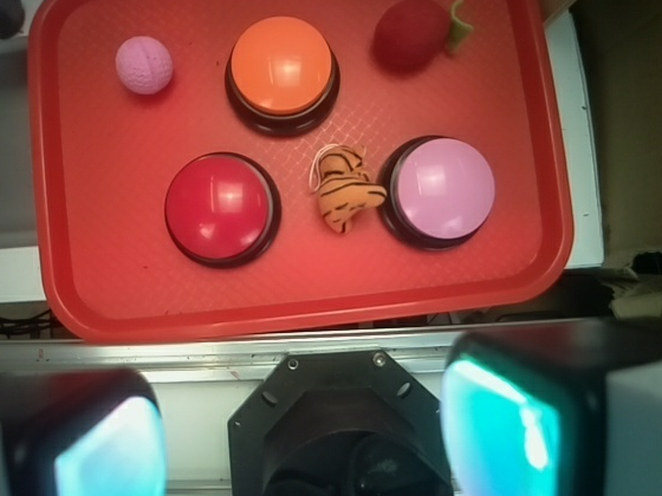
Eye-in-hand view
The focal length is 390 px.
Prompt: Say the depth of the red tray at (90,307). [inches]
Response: 11.6in.

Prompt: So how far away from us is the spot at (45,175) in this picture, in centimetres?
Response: Looks like 28.5cm.

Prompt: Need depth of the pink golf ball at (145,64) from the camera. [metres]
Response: 0.275m, roughly.

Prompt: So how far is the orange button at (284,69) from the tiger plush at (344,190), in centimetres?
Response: That's roughly 10.0cm.

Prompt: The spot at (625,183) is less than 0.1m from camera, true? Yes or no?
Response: No.

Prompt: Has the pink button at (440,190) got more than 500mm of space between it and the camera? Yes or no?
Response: No.

